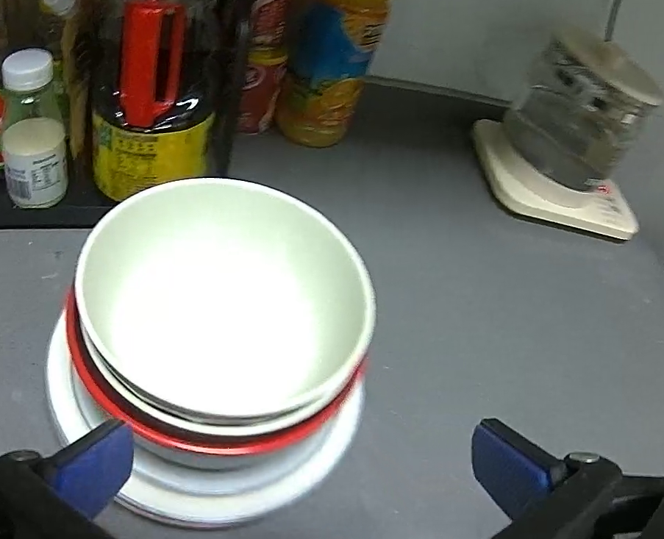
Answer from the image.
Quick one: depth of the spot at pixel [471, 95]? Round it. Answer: 26 in.
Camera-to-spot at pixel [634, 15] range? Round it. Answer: 24 in.
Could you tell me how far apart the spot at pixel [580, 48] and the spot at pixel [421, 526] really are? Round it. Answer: 19 in.
